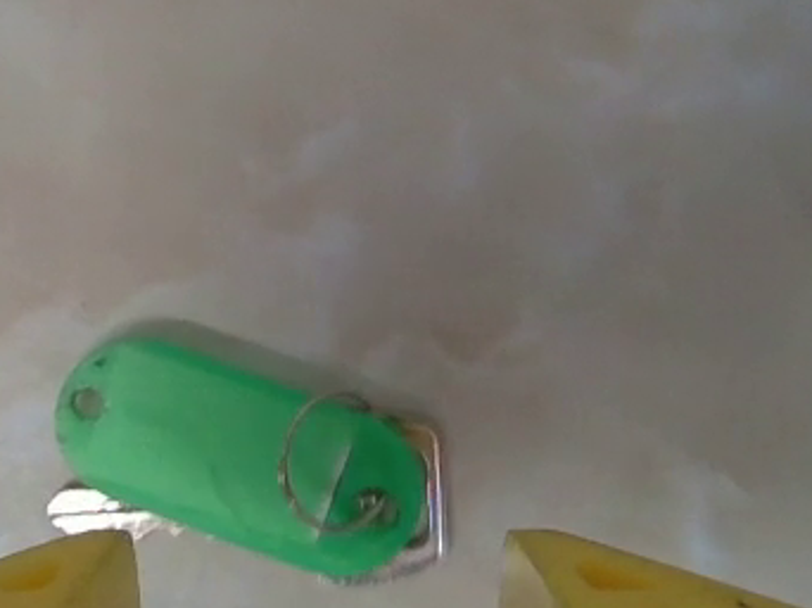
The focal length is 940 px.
Is the green key tag at (236, 442) narrow enough to fit between gripper fingers opened all the way to 1.3 cm?
no

Tell me which way the green key tag at (236, 442) should move sideways to be centred in the frame.
right

